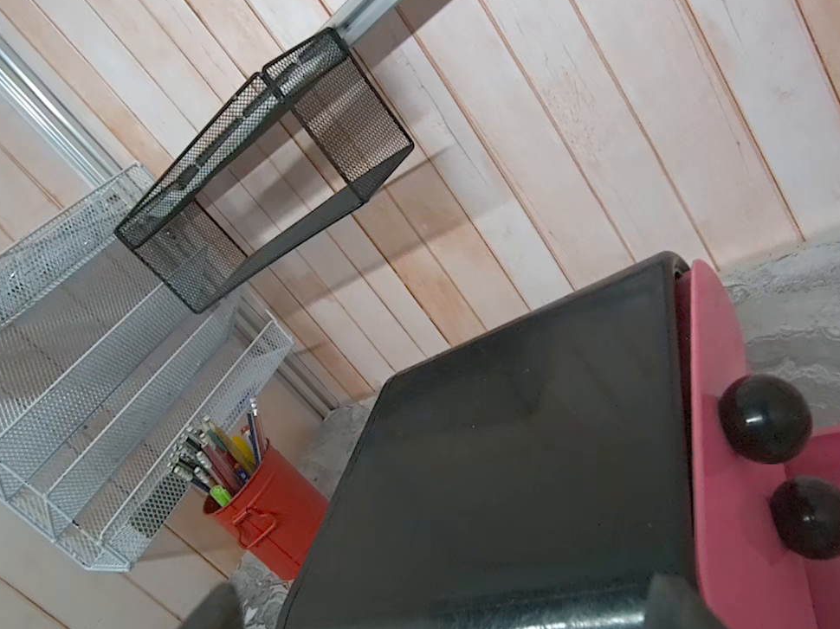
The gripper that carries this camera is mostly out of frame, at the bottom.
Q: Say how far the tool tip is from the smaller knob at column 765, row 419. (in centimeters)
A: 16.3
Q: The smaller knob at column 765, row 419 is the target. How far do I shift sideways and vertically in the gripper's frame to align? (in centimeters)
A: 11.3 right, 4.7 down
